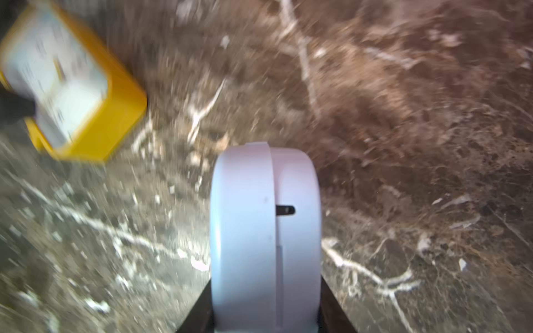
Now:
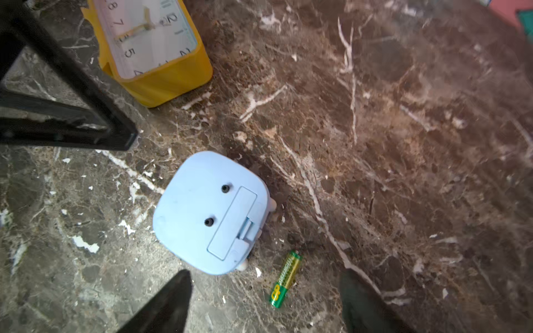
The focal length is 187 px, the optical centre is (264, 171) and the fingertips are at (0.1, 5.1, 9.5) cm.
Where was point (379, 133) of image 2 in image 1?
[345, 97]
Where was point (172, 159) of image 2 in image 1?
[139, 204]
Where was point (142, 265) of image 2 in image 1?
[147, 311]
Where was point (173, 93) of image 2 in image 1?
[116, 136]
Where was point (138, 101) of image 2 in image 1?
[90, 159]
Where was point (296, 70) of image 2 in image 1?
[232, 56]
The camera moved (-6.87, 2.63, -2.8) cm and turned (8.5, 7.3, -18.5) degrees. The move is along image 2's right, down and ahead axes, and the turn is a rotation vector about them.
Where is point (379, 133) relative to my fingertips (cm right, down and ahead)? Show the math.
In image 1: (345, 97)
Lens distortion: small
Without the rotation = (345, 97) rotated by (-8.5, -7.3, 18.5) degrees = (329, 153)
Disparity in x = 329 − 379 = -50 px
Pixels from centre = 329 − 264 = 65 px
Depth = (focal length × move right − pixels from centre × move ahead) / disparity = (187 × (-6.87) − 65 × (-2.8)) / (-50) = (-1284.69 − (-182)) / (-50) = -1102.69 / (-50) = 22.1 cm
Right of the camera ≈ 13.7 cm
Down from the camera ≈ -4.1 cm
From the fingertips = (right, down, depth) − fingertips = (13.7, -4.1, 22.1) − (0.1, 5.1, 9.5) = (13.6, -9.2, 12.6) cm
Between the fingers? no
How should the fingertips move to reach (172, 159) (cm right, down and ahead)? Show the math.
In image 1: (139, 204)
Lens distortion: small
Without the rotation = (139, 204) rotated by (-8.5, -7.3, 18.5) degrees = (88, 186)
Disparity in x = 88 − 172 = -84 px
Pixels from centre = 88 − 264 = -176 px
Depth = (focal length × move right − pixels from centre × move ahead) / disparity = (187 × (-6.87) − (-176) × (-2.8)) / (-84) = (-1284.69 − 492.8) / (-84) = -1777.49 / (-84) = 21.2 cm
Right of the camera ≈ -10.3 cm
Down from the camera ≈ -1.2 cm
From the fingertips = (right, down, depth) − fingertips = (-10.3, -1.2, 21.2) − (0.1, 5.1, 9.5) = (-10.4, -6.3, 11.7) cm
Between the fingers? no
